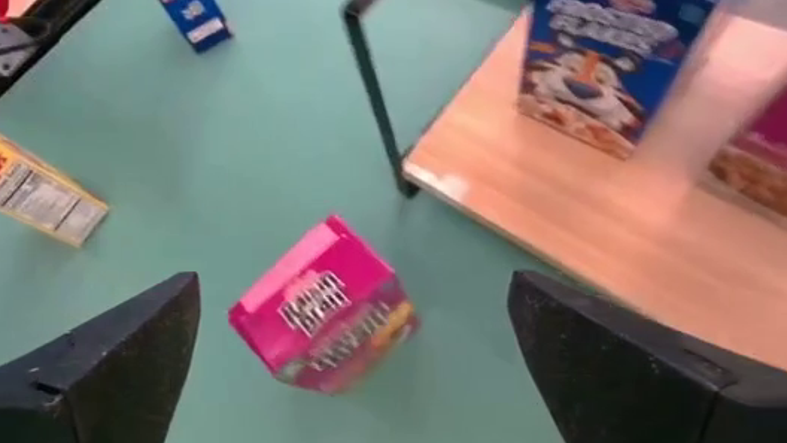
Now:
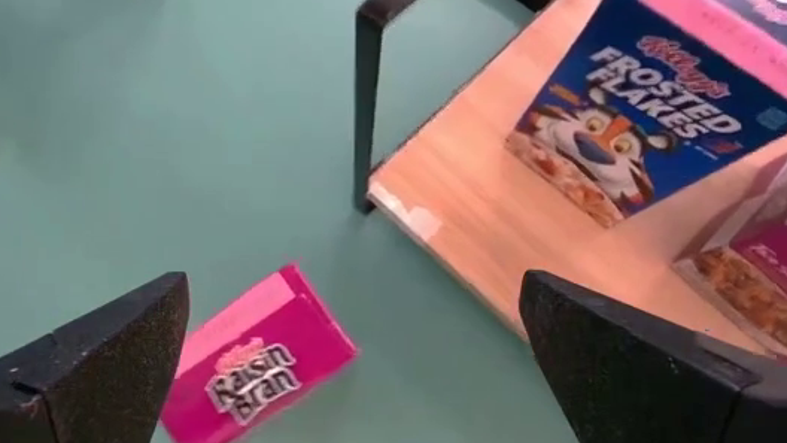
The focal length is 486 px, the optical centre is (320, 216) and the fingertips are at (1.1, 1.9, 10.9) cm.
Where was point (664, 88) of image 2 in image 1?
[608, 16]
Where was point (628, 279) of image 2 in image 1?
[654, 201]
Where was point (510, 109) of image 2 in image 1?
[513, 78]
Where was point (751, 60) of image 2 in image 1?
out of view
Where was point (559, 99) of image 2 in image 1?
[540, 53]
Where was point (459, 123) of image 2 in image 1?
[473, 100]
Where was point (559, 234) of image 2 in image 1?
[584, 176]
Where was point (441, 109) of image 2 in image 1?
[457, 94]
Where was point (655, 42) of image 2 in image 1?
out of view
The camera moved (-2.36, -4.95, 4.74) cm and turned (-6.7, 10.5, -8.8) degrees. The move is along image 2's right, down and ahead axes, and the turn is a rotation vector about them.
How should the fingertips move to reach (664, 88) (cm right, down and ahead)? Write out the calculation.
Same point in image 1: (608, 16)
Lens distortion: small
Without the rotation = (608, 16) rotated by (6.7, -10.5, 8.8) degrees = (538, 7)
Disparity in x = 538 - 664 = -126 px
Pixels from centre = 538 - 320 = 218 px
Depth = (focal length * move right - pixels from centre * move ahead) / disparity = (486 * (-2.36) - 218 * 4.74) / (-126) = (-1146.96 - 1033.32) / (-126) = -2180.28 / (-126) = 17.3 cm
Right of the camera: about 12.4 cm
Down from the camera: about -4.6 cm
From the fingertips = (right, down, depth) - fingertips = (12.4, -4.6, 17.3) - (1.1, 1.9, 10.9) = (11.3, -6.5, 6.4) cm
Is that point where the fingertips would close? no
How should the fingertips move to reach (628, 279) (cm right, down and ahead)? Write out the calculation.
Same point in image 1: (654, 201)
Lens distortion: small
Without the rotation = (654, 201) rotated by (6.7, -10.5, 8.8) degrees = (540, 188)
Disparity in y = 188 - 279 = -91 px
Pixels from centre = 188 - 216 = -28 px
Depth = (focal length * move down - pixels from centre * move ahead) / disparity = (486 * (-4.95) - (-28) * 4.74) / (-91) = (-2405.7 - (-132.72)) / (-91) = -2272.98 / (-91) = 25.0 cm
Right of the camera: about 16.0 cm
Down from the camera: about 3.3 cm
From the fingertips = (right, down, depth) - fingertips = (16.0, 3.3, 25.0) - (1.1, 1.9, 10.9) = (14.9, 1.4, 14.1) cm
Is that point where the fingertips would close? no
